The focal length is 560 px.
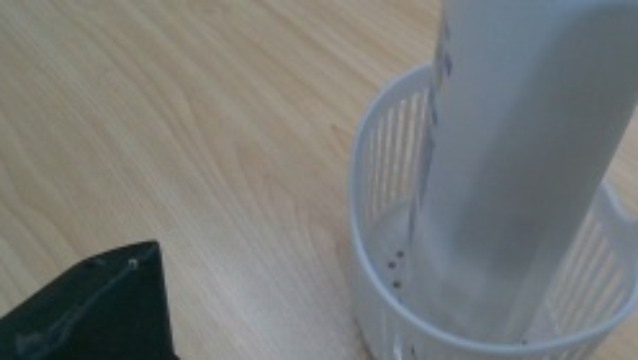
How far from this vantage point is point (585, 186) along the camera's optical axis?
136 millimetres

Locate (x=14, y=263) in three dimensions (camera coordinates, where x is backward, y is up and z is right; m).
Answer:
(-0.302, -0.043, -0.153)

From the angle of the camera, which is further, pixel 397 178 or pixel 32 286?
pixel 32 286

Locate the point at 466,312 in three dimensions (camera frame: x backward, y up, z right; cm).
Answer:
(-19.0, -4.7, 5.2)

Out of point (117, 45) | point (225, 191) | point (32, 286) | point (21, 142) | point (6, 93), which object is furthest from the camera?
point (117, 45)

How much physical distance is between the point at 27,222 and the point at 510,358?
0.264 m

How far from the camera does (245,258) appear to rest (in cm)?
29.3

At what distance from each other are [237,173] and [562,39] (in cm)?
24.7

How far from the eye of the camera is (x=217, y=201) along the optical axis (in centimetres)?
31.9

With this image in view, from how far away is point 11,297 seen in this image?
289mm

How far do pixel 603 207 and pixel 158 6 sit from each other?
14.56 inches

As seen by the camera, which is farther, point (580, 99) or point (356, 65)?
point (356, 65)

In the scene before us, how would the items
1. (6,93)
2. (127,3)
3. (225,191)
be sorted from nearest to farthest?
(225,191)
(6,93)
(127,3)

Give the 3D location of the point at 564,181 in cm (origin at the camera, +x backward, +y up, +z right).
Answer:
(-13.4, 0.0, 6.2)

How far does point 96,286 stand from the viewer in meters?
0.074

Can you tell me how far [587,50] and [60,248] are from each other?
0.280 m

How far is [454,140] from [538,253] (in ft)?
0.145

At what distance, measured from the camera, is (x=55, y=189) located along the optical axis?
33.3 centimetres

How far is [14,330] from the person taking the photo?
0.065 m

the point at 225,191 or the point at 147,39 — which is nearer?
the point at 225,191

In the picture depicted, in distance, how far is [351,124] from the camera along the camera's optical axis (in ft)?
1.159

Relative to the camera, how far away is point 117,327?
2.93 inches

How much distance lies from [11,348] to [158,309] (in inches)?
0.95
